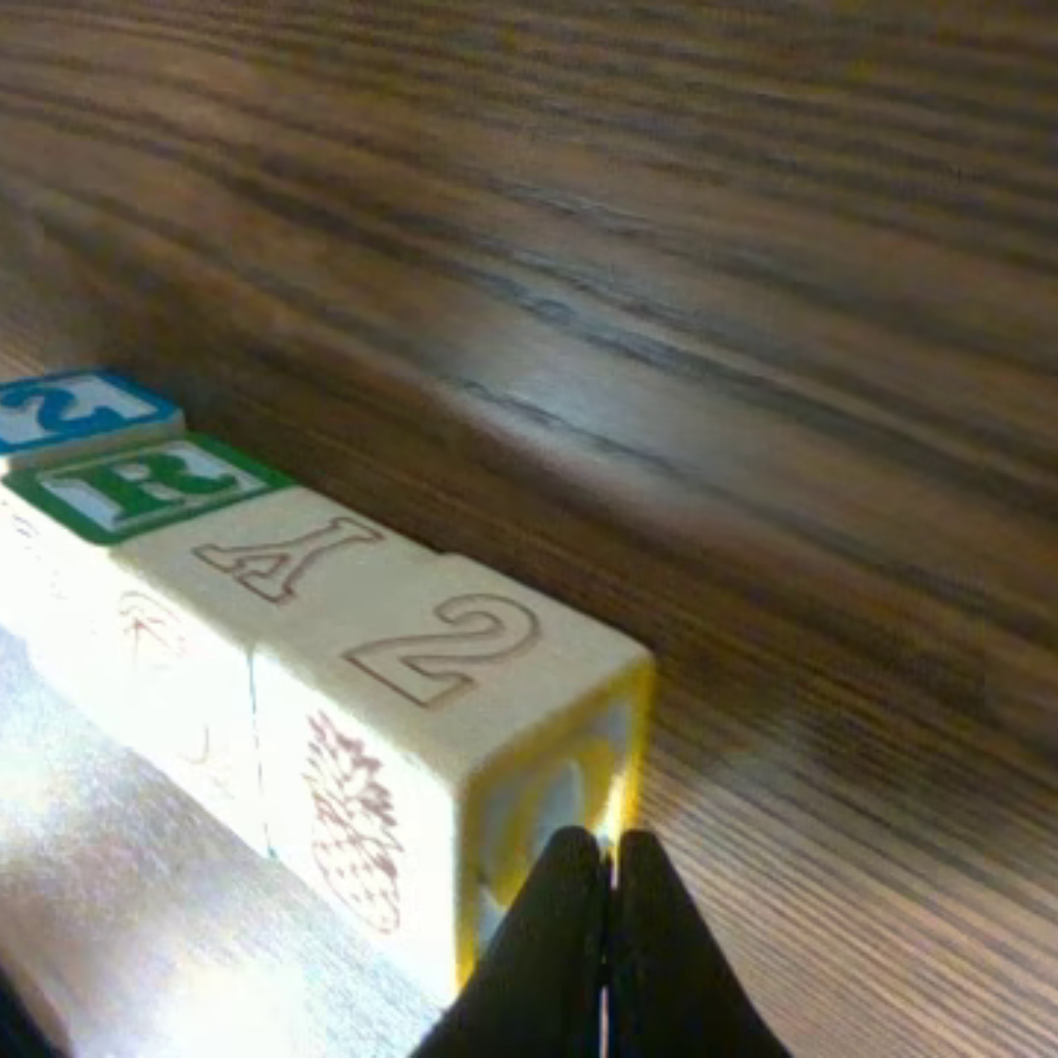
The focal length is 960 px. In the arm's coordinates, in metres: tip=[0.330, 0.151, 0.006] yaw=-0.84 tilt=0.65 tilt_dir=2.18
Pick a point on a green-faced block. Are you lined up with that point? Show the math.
Green-faced block: pixel (160, 483)
Spot straight below the gripper: (689, 795)
Offset right in the image ~ -0.079 m
Offset up in the image ~ 0.025 m
Image right, in the arm's axes = (cos(yaw), sin(yaw)) = (cos(-0.84), sin(-0.84)) = (0.667, -0.745)
Image up, in the arm's axes = (-sin(yaw), cos(yaw)) = (0.745, 0.667)
Move = offset right * image right + offset up * image up = -0.079 * (0.667, -0.745) + 0.025 * (0.745, 0.667) = (-0.034, 0.076) m
Target = tip + move = (0.330, 0.151) + (-0.034, 0.076) = (0.296, 0.227) m
Length of the move = sqrt((-0.034)**2 + 0.076**2) = 0.083 m
Lined up (within 0.02 m)? 0.083 >= 0.02, so no
